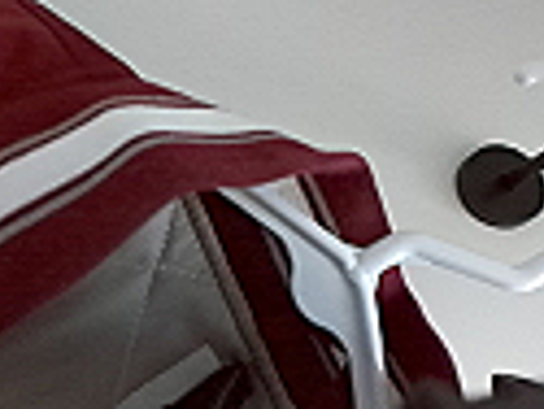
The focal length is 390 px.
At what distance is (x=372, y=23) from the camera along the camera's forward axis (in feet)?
0.728

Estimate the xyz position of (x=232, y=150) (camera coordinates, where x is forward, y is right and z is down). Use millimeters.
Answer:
(106, -10, -15)

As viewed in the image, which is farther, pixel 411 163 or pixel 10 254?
pixel 411 163

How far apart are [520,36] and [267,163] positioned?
0.668ft

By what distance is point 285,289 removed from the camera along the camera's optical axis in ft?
0.407

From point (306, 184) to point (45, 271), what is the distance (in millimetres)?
78

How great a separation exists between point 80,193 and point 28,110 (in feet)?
0.111

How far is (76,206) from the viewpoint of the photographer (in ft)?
0.299

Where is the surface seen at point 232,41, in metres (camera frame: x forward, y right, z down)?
(0.218, -0.021, -0.090)

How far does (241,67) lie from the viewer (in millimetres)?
214

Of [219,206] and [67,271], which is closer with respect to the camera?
[67,271]

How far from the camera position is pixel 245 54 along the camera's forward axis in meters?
0.216

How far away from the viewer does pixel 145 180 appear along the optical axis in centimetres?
9.1

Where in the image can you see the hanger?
(367, 267)

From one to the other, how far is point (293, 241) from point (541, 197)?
143 mm

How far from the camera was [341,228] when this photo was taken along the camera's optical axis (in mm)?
133

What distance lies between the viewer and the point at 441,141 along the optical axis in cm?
20.1

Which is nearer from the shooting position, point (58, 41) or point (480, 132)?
point (58, 41)
